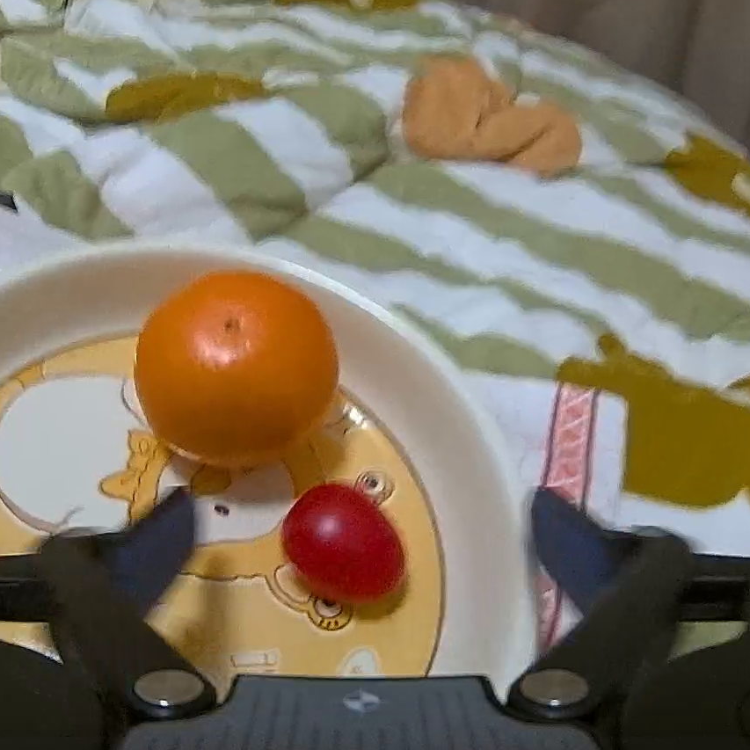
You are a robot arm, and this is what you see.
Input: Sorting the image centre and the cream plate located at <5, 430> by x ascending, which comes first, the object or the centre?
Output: the object
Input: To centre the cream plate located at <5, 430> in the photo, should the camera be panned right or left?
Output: left
